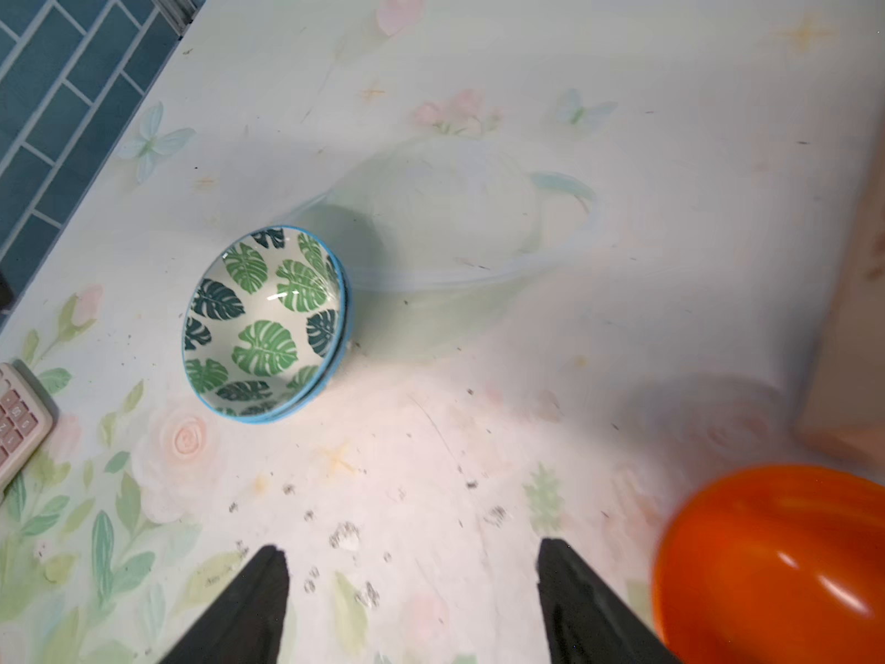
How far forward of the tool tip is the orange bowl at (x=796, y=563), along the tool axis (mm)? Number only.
56

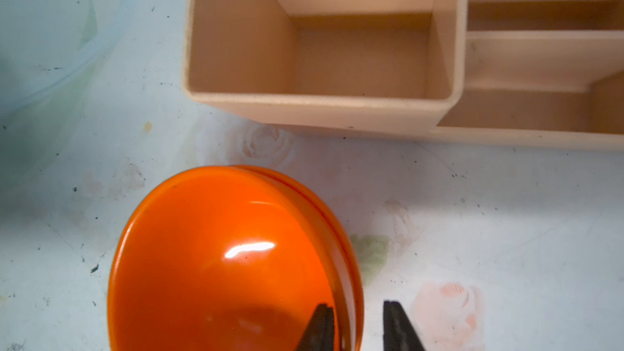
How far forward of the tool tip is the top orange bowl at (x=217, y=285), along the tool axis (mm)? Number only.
27

